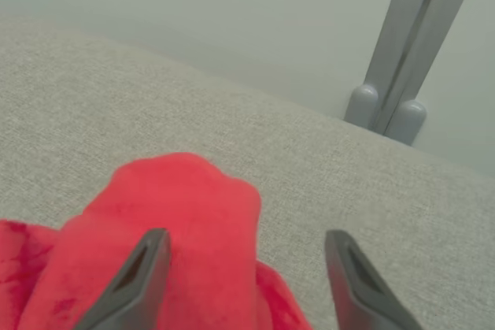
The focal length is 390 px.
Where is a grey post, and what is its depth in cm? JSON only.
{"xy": [398, 75], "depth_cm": 52.3}
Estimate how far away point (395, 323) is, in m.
0.08
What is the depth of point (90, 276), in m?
0.11
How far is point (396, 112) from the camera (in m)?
0.56
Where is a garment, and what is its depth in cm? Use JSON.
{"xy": [203, 192], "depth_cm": 13.4}
